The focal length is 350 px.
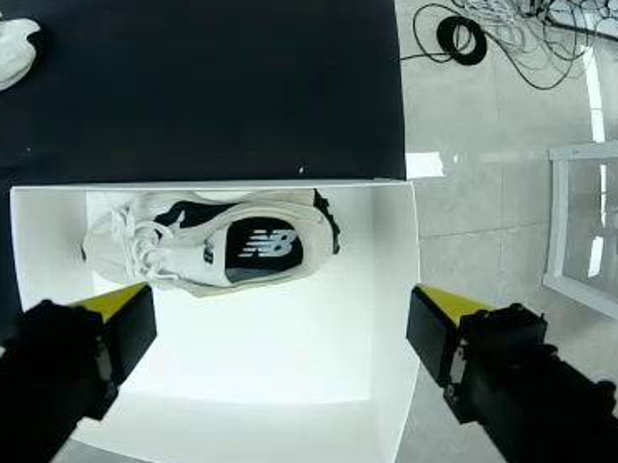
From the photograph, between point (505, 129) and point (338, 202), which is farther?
point (505, 129)

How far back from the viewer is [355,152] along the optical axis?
38.8cm

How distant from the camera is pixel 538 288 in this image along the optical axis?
123.7 centimetres

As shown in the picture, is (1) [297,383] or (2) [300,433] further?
(1) [297,383]

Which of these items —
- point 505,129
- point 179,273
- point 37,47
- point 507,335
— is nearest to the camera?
point 507,335

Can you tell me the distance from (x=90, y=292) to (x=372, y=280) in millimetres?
362

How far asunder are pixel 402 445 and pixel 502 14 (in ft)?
6.016

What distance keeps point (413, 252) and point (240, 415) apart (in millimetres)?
320

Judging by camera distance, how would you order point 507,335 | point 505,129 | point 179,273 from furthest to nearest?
point 505,129, point 179,273, point 507,335

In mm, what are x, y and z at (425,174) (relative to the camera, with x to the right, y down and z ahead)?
(405, -187, 1157)

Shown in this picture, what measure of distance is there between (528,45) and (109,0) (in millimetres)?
1449

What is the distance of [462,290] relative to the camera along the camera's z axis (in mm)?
1223

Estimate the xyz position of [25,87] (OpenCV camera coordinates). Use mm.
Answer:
(-427, -195, 366)

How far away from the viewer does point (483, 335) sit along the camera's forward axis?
79 mm

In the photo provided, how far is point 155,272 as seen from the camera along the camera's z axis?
320mm

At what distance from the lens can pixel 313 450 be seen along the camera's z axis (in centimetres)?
34.8

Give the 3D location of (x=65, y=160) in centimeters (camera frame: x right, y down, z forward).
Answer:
(-32.9, -8.2, 38.6)

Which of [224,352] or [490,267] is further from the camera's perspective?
[490,267]

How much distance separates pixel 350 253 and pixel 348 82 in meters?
0.198

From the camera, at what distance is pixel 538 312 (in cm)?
125.4

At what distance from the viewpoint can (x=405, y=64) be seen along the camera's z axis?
1.091 m

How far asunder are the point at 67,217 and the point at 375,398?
0.437 meters

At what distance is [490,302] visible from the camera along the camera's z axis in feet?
4.052
